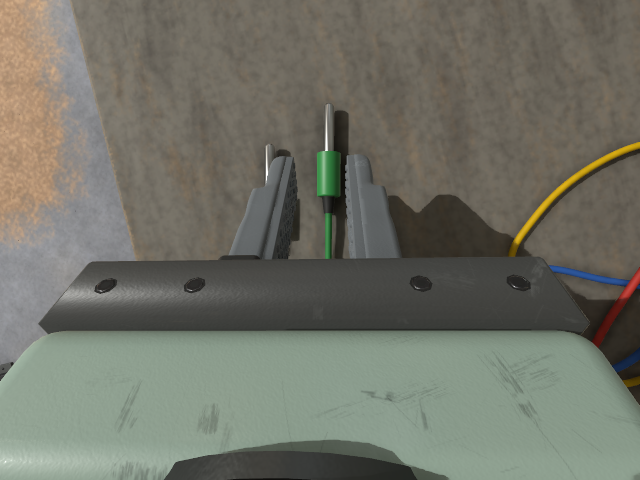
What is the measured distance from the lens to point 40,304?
1110mm

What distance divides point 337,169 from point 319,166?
11 millimetres

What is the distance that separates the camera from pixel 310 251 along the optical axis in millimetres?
208

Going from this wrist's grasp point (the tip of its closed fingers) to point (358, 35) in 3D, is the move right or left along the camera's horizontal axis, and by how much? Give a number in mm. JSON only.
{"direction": "right", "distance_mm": 23}

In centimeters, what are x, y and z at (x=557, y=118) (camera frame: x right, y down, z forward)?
(14.3, -7.3, 19.8)

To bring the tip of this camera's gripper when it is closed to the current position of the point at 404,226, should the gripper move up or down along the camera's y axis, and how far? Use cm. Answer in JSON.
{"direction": "down", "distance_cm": 2.4}

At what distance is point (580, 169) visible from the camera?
0.198m

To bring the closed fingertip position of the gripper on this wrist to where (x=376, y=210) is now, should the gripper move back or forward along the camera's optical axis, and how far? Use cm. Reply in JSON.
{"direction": "back", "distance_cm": 4.4}

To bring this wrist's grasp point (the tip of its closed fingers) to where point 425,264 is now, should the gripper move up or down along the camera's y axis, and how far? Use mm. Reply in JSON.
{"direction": "down", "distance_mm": 38}

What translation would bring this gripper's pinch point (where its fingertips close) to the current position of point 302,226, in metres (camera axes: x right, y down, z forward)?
(-0.012, 0.024, 0.047)

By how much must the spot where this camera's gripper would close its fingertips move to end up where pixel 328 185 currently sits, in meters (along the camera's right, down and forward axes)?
(0.004, 0.000, 0.031)

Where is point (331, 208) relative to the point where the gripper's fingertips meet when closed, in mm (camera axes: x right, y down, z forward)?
(6, 13, 36)

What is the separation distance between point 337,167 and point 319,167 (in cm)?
1.1

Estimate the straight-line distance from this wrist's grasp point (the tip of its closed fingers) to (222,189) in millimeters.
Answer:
79

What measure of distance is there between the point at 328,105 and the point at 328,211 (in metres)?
0.063

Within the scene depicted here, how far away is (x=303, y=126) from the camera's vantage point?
0.675 ft

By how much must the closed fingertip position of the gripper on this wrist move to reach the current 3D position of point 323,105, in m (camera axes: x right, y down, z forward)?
(0.002, -0.052, 0.044)

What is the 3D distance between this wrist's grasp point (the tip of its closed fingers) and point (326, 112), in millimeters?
55

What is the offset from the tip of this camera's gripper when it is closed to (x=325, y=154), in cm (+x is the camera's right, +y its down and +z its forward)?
(0.3, -1.8, 3.1)

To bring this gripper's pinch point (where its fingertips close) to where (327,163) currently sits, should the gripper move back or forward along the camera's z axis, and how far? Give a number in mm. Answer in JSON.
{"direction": "forward", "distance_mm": 31}
